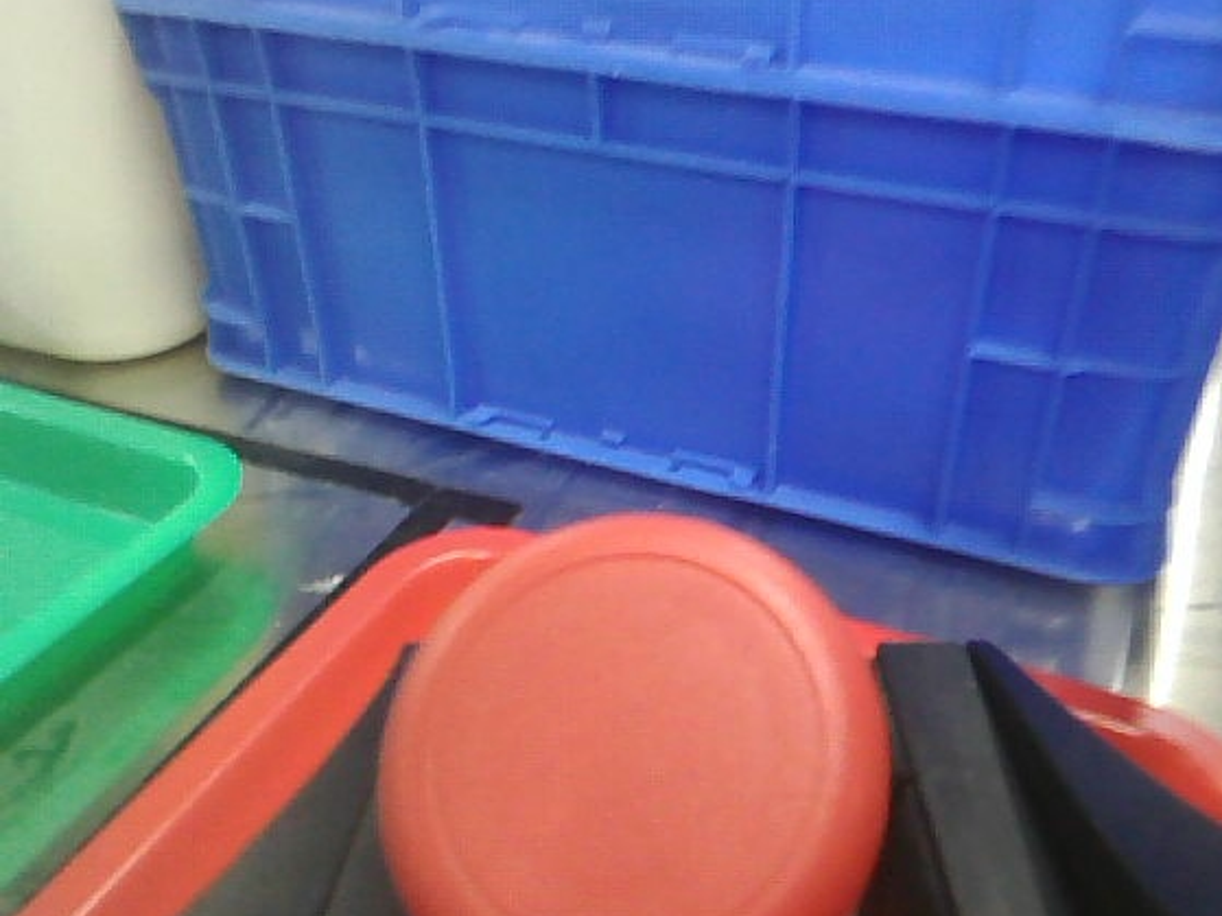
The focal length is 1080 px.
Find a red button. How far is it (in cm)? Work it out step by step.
Position in the image: (635, 785)
Edge pixels: (385, 754), (886, 754)
Size in pixels = 886 − 385 = 501 px
Physical size ≈ 3.8 cm
Distance = focal length × physical size ÷ size in pixels = 1080 × 3.8 ÷ 501 = 8.2 cm
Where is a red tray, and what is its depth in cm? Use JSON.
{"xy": [178, 836], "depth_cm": 25.9}
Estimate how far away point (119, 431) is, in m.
0.39
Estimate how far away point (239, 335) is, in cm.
47.8
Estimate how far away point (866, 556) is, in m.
0.40
